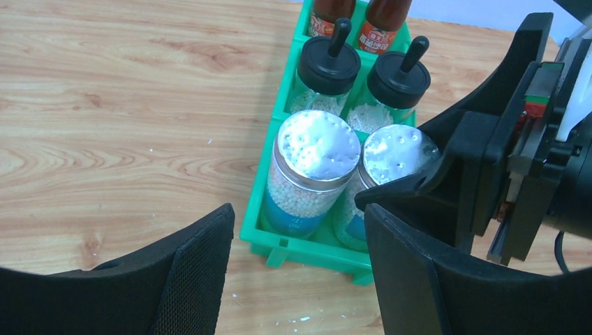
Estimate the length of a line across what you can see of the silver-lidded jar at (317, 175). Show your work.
Physical size ≈ 5.4 cm
Opposite edges: (270, 167), (348, 181)
Apparent size = √((348 - 270)² + (181 - 167)²) = 79 px
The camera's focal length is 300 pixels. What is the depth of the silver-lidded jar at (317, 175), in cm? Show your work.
Depth = focal length × physical size / apparent size = 300 × 5.4 / 79 = 20.5 cm
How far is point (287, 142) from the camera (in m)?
0.19
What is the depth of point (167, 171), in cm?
32.9
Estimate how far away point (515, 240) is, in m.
0.13
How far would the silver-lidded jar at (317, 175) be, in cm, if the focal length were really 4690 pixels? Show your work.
Depth = focal length × physical size / apparent size = 4690 × 5.4 / 79 = 320.6 cm
